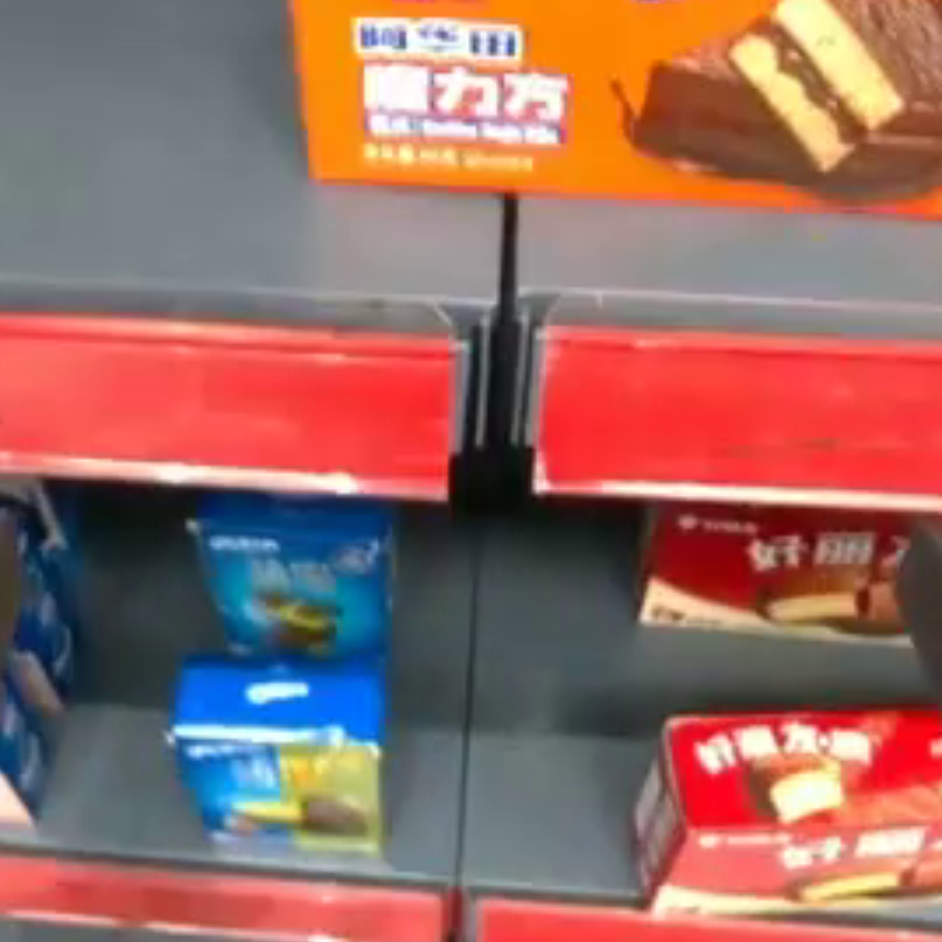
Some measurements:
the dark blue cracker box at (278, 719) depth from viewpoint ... 539 millimeters
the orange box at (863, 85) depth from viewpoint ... 272 millimeters
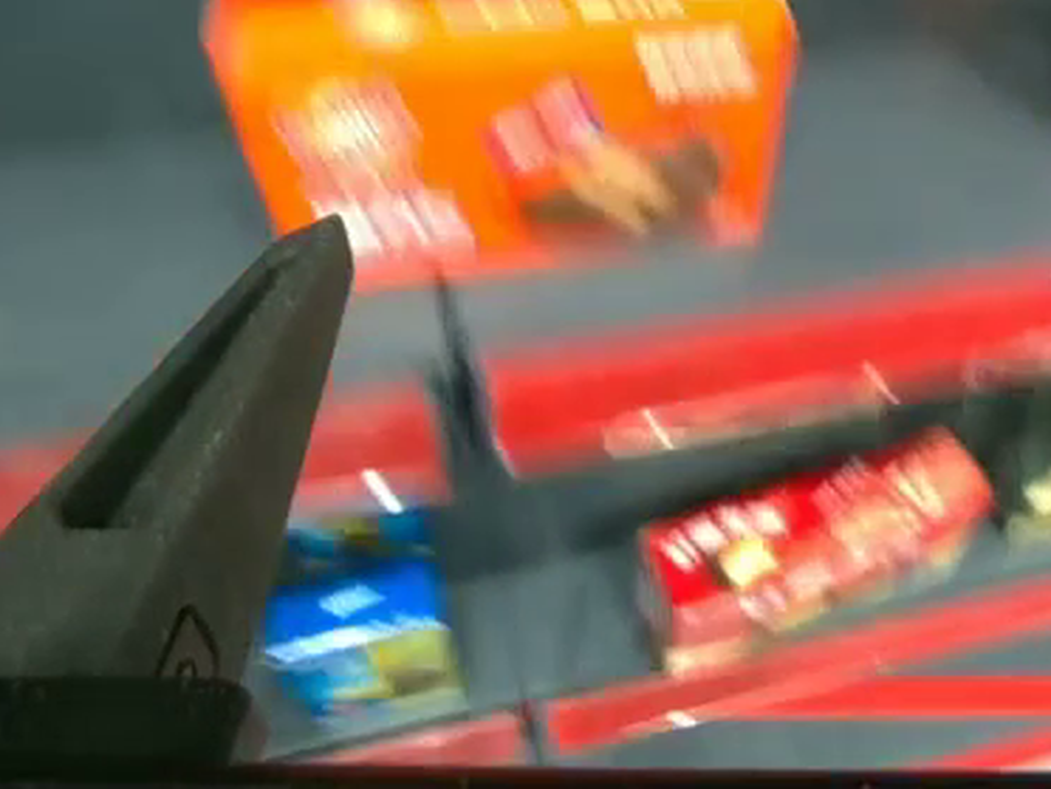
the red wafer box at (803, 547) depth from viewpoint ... 623 millimeters
